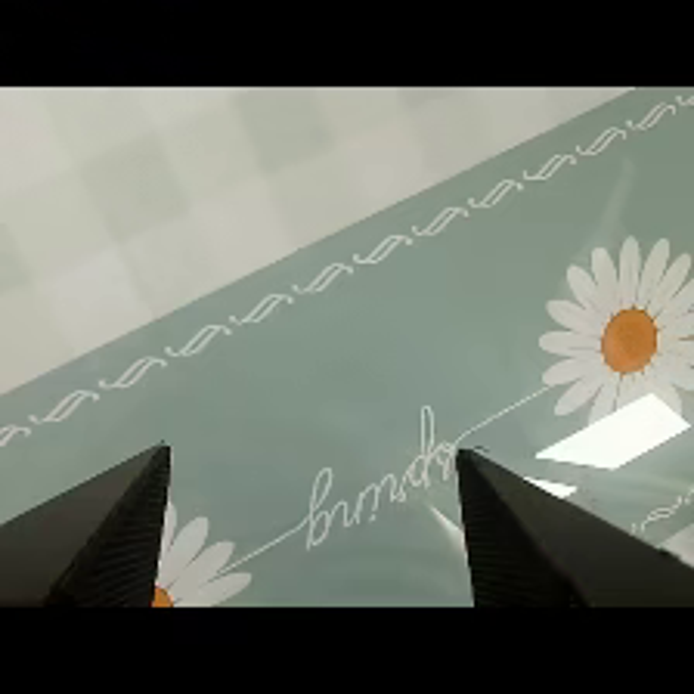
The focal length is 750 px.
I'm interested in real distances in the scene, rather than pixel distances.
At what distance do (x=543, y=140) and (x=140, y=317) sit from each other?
0.761 feet

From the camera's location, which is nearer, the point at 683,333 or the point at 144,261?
the point at 144,261

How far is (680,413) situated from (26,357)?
0.373 metres

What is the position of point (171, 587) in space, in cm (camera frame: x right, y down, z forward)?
(-7.7, 11.6, 37.7)

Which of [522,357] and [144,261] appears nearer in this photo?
[144,261]

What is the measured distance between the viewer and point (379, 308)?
0.387 metres

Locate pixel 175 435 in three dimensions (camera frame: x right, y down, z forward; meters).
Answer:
(-0.073, 0.038, 0.367)

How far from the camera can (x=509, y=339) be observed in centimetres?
41.2

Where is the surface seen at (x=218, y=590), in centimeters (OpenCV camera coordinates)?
(-5.4, 12.0, 38.5)

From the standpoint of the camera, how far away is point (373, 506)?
40.3cm

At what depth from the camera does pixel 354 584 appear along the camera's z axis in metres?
0.407

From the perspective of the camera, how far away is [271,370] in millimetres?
375

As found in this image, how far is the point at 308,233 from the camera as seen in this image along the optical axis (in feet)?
1.217

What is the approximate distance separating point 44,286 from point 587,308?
0.950 feet

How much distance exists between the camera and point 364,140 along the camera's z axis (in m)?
0.372

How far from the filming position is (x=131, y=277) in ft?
1.148

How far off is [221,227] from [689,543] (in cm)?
35.4

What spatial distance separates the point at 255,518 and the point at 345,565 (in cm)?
5.9

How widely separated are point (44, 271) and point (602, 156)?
300mm

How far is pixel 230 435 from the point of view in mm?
374
